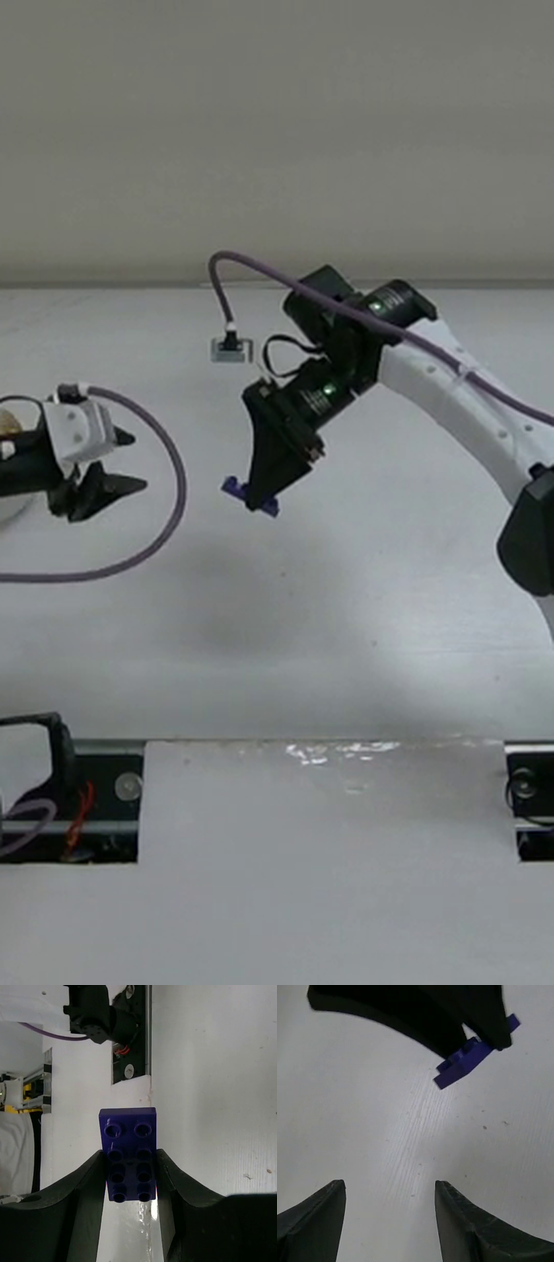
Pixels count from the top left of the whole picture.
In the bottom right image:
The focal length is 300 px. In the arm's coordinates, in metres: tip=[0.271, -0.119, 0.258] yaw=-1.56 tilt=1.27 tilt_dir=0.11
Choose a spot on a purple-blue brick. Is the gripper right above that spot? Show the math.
Purple-blue brick: pixel (475, 1061)
Where the gripper would land: (454, 1235)
Gap right in the picture ≈ 0.048 m
Gap up in the picture ≈ 0.079 m
Picture right, in the arm's axes = (cos(yaw), sin(yaw)) = (cos(-1.56), sin(-1.56)) = (0.011, -1.000)
Picture up, in the arm's axes = (-sin(yaw), cos(yaw)) = (1.000, 0.011)
Move = gap right × picture right + gap up × picture up = 0.048 × (0.011, -1.000) + 0.079 × (1.000, 0.011) = (0.080, -0.047) m
Goal = tip + move = (0.271, -0.119) + (0.080, -0.047) = (0.351, -0.166) m
Length of the move = √(0.080² + (-0.047)²) = 0.093 m
Lined up (within 0.02 m)? 0.093 ≥ 0.02, so no
